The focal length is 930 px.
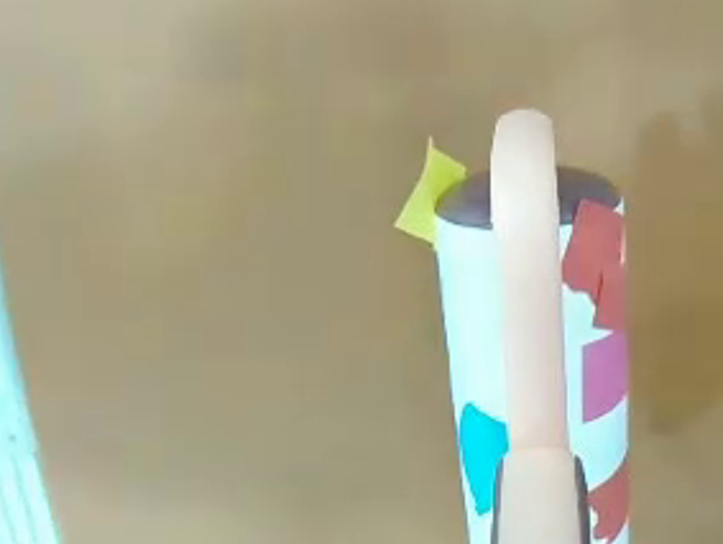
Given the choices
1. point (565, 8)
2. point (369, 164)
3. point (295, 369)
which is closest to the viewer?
point (565, 8)

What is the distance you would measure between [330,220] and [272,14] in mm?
74

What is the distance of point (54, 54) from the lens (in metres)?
0.37

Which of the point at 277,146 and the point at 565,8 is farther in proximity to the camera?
the point at 277,146

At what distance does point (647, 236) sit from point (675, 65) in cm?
5.0

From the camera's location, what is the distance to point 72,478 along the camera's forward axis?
16.70 inches

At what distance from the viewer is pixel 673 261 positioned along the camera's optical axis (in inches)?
9.96

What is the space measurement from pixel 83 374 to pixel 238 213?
4.84 inches

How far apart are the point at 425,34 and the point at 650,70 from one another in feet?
0.23

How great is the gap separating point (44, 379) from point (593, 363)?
1.026 ft

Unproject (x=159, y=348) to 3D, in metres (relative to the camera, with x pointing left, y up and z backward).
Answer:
(0.083, -0.030, -0.372)

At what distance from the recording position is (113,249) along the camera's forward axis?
0.37m

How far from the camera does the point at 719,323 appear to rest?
0.25 m

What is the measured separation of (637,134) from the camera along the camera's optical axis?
0.25 m

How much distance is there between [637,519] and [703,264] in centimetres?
8.6

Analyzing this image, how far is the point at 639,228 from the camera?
0.26 meters

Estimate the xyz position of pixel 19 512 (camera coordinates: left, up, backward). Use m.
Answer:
(0.244, -0.159, -0.605)

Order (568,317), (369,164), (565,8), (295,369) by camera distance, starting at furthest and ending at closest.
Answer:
1. (295,369)
2. (369,164)
3. (565,8)
4. (568,317)

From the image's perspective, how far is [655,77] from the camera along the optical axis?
0.24m

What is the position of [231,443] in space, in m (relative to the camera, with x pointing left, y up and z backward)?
(0.053, -0.066, -0.362)

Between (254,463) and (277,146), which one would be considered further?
(254,463)

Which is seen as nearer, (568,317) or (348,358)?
(568,317)

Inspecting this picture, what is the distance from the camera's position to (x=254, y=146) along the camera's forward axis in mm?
324
